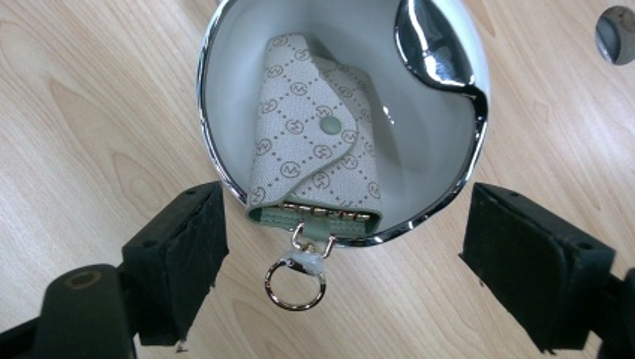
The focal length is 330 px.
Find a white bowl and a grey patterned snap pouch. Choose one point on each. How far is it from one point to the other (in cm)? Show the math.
White bowl: at (409, 41), depth: about 11.7 cm
Grey patterned snap pouch: at (313, 198), depth: about 14.1 cm
Difference across the image: about 6.8 cm
Depth difference = 14.1 - 11.7 = 2.4 cm
Distance = sqrt(difference across the image^2 + depth difference^2) = sqrt(6.8^2 + 2.4^2) = 7.2 cm
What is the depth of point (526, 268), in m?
0.072
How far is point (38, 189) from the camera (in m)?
0.199
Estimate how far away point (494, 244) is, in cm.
8.2
